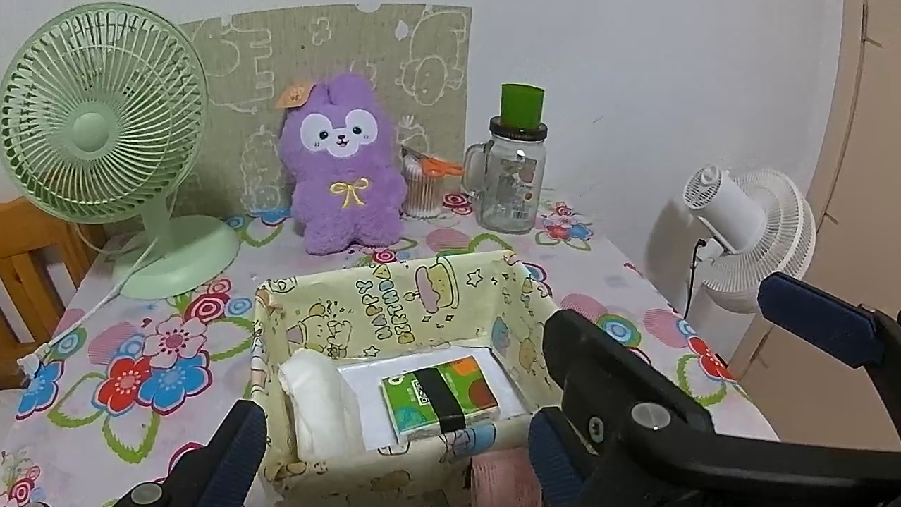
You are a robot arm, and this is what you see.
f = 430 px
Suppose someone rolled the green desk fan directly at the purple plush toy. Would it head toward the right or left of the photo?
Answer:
right
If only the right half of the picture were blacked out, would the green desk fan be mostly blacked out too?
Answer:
no
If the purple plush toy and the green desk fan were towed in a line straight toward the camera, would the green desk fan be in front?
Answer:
yes
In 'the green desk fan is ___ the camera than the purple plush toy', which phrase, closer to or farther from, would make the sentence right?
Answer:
closer to
